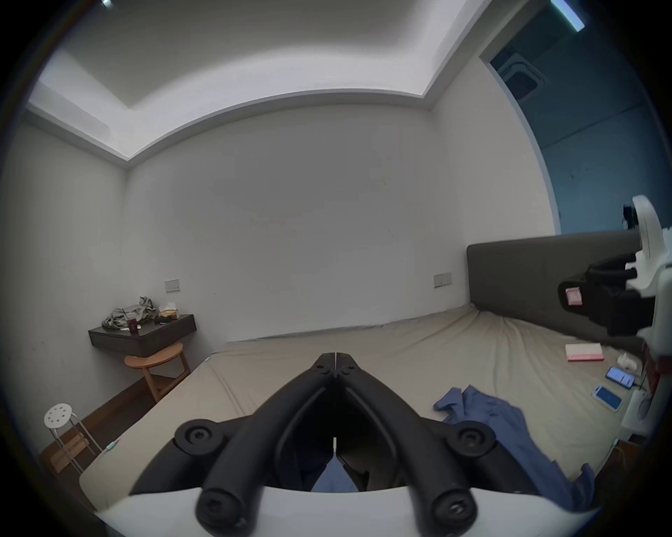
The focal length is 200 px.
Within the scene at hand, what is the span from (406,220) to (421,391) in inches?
45.96

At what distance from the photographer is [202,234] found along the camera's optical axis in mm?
1301

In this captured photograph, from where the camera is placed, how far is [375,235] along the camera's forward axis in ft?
4.562

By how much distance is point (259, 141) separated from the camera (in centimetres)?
130.8

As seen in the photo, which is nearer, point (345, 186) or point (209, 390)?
point (209, 390)

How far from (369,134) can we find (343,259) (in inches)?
41.36

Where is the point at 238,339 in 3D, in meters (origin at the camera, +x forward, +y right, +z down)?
(1.347, -0.751, 0.540)

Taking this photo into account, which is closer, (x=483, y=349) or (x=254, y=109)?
(x=483, y=349)

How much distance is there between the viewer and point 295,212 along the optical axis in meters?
1.348

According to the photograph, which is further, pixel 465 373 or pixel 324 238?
pixel 324 238

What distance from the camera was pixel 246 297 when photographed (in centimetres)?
134.2

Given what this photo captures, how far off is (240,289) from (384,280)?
3.441 feet

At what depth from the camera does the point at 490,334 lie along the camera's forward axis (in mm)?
852

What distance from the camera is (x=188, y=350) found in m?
1.318

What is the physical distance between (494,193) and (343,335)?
145.3 cm

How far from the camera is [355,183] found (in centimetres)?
137.1

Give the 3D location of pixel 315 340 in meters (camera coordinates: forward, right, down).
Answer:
(1.263, -0.140, 0.470)

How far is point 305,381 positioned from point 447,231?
1.669m

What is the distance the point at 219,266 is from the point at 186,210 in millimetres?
589

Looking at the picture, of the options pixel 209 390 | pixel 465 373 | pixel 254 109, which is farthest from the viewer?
pixel 254 109

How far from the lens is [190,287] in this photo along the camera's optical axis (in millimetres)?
1307

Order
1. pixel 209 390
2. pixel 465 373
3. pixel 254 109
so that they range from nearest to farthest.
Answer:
pixel 465 373
pixel 209 390
pixel 254 109

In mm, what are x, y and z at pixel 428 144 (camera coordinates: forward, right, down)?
(1407, 804, -1096)
